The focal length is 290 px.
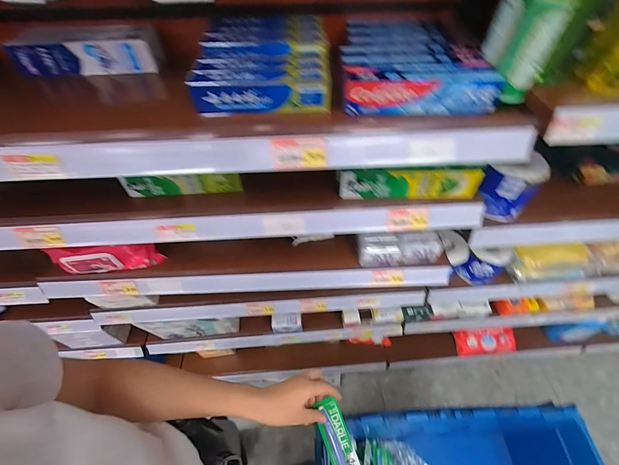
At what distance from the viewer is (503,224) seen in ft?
1.856

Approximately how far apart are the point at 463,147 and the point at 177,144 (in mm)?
376

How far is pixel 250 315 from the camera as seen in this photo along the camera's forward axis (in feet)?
2.503

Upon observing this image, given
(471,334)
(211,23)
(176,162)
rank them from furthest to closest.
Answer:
(471,334), (211,23), (176,162)

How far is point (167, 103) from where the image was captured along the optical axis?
0.507 meters

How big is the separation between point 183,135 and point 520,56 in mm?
438

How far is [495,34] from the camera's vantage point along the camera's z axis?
386 millimetres

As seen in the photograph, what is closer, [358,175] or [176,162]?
[176,162]

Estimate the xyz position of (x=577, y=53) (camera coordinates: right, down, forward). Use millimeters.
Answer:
(353, -236, 368)

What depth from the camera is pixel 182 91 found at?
0.472 meters

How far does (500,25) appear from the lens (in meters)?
0.377

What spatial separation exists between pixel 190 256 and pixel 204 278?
0.065 metres

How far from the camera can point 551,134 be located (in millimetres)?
368

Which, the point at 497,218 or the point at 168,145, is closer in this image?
the point at 168,145

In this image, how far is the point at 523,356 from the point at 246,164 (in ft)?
4.956

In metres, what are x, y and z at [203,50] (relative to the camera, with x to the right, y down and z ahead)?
(-0.152, -0.261, 0.413)

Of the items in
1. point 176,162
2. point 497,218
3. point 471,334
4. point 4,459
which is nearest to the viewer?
point 4,459

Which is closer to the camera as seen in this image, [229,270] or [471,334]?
[229,270]

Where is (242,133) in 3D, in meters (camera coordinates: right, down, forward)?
(-0.087, -0.127, 0.368)

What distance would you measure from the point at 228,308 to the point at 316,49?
61.9 cm

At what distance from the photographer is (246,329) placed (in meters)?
0.988

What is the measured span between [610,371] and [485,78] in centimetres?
177.5

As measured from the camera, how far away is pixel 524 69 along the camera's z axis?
36.1 cm
